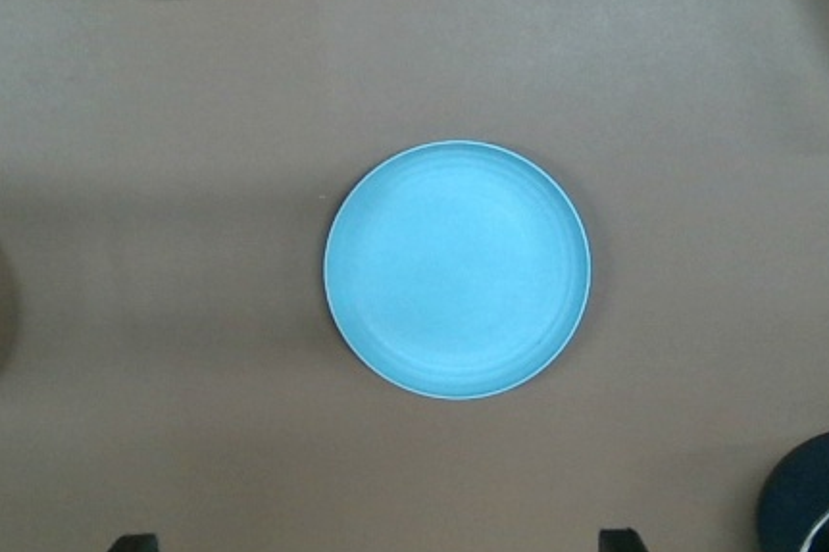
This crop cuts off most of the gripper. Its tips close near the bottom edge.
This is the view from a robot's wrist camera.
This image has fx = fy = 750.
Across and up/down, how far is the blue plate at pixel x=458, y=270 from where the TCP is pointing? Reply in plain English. Roughly 3.6 centimeters right and 1.2 centimeters up.
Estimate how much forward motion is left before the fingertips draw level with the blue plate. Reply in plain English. 41.4 centimeters ahead.
